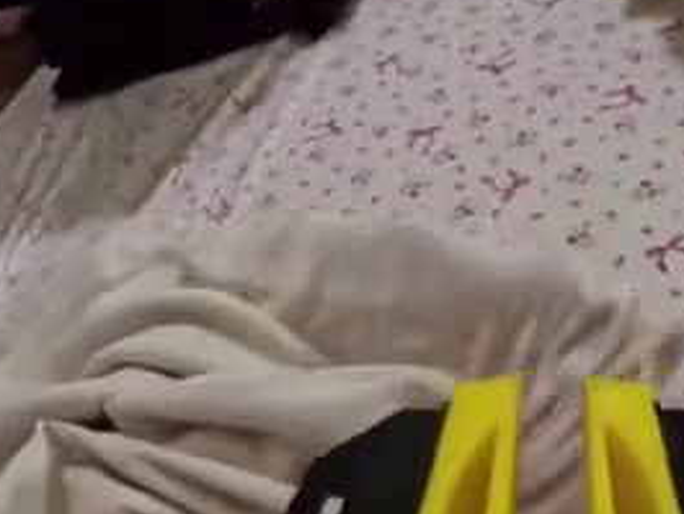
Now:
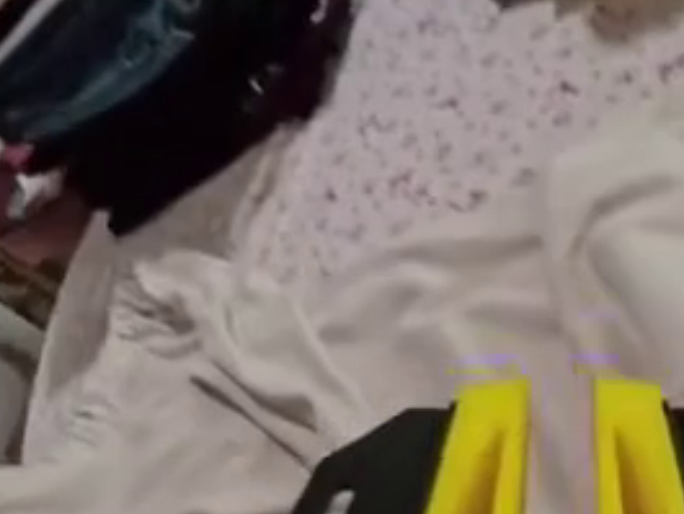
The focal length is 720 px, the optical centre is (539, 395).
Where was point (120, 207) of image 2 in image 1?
[72, 71]
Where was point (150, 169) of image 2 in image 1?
[121, 39]
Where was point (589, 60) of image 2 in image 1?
[661, 73]
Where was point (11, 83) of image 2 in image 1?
out of view
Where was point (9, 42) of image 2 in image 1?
out of view
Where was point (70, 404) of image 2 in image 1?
out of view
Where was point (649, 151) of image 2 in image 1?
out of view
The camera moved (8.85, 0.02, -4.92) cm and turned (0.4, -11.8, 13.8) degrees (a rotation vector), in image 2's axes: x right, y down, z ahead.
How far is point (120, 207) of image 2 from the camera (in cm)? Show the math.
Same point in image 1: (72, 71)
Lens distortion: too large to triangulate
Depth by eye ≈ 80.7 cm
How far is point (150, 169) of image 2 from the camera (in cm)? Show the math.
Same point in image 1: (121, 39)
Lens distortion: too large to triangulate
Depth by eye ≈ 76.1 cm
